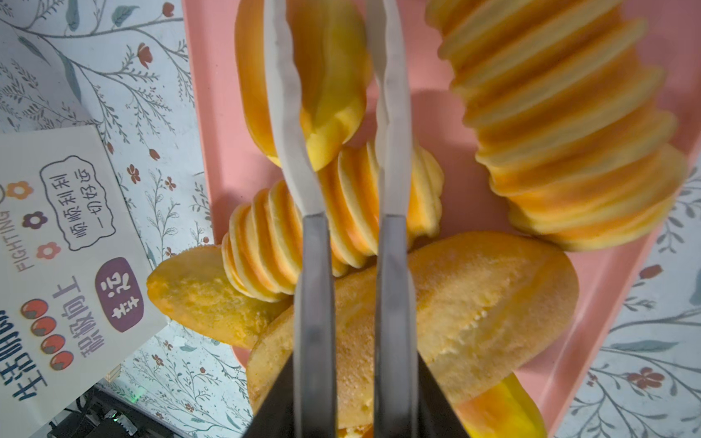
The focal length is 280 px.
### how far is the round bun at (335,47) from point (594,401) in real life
25.3 centimeters

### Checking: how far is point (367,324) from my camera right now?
13.5 centimeters

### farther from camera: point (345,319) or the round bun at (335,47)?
point (345,319)

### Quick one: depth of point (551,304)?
11.7 centimeters

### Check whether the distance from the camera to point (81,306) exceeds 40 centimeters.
no

